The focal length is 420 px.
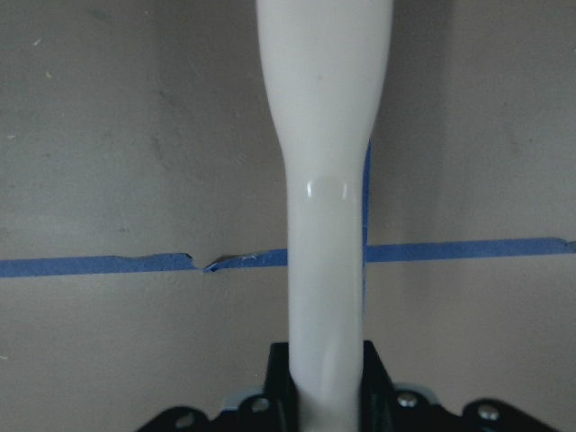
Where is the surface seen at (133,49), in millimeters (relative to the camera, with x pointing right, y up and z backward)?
(-64, 69, -172)

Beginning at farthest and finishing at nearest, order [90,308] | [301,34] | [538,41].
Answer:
1. [90,308]
2. [538,41]
3. [301,34]

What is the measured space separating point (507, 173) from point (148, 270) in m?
0.181

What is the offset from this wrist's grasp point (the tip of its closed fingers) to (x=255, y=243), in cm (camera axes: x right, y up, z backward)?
(-2.9, 4.5, -4.7)

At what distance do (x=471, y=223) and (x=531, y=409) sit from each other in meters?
0.141

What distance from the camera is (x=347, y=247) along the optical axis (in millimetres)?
129

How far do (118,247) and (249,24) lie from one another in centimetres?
12.1

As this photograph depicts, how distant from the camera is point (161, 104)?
0.593 ft

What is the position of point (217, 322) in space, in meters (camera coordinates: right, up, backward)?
(-0.039, -0.057, -0.226)

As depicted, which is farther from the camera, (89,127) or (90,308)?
(90,308)

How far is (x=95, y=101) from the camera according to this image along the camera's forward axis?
0.589 ft

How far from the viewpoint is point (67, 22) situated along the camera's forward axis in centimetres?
16.7

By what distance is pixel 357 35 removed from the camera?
120 mm

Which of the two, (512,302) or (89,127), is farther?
(512,302)

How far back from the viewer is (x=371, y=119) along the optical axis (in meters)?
0.131

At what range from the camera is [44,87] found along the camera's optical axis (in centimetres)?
17.7

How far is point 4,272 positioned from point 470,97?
239 millimetres

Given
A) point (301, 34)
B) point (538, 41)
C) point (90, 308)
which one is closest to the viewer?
point (301, 34)

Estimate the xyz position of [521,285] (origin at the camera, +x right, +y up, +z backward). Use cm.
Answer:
(12.3, -3.6, -22.1)

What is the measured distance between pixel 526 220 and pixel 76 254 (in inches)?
8.83

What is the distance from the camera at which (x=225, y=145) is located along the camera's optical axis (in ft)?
0.618

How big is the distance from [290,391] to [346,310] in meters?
0.031

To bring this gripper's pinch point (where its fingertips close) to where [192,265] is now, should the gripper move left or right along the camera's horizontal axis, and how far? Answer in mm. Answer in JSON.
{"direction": "left", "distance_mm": 61}

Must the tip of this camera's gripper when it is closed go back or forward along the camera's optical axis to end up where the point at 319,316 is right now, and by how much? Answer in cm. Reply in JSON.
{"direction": "back", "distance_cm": 3.1}

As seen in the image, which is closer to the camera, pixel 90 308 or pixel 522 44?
pixel 522 44

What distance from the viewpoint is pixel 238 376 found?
24.1 cm

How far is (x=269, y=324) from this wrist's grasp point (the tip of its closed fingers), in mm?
71
